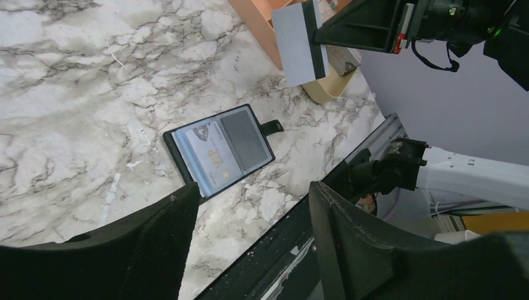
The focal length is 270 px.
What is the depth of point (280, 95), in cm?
50.2
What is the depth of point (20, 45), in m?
0.279
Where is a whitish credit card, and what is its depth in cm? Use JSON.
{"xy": [206, 137], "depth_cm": 37.1}
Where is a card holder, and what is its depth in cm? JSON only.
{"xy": [219, 148], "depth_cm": 38.0}
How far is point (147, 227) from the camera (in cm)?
8.4
